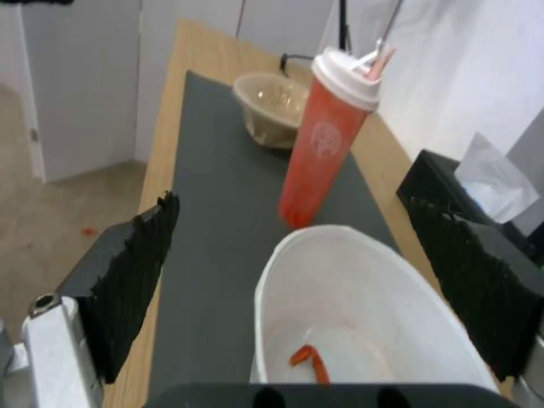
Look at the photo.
(1) Find the depth of the white bowl at 362,306. Measure in centimetres.
Solution: Approximately 34.6 cm
(2) Not the pixel distance, the real one: how far is the white bowl at 362,306 from the surface at 373,98 (centimetres)?
Solution: Approximately 19.4 cm
(3) Depth to the surface at 355,269, please. Measure in centimetres.
Solution: Approximately 33.5 cm
(4) Work out how far the surface at 70,236 is from the camera's viewpoint. Measure in centimetres.
Solution: Approximately 112.0 cm
(5) Which of the two, the surface at 266,291 or the surface at 373,98, is further from the camera?
Solution: The surface at 373,98
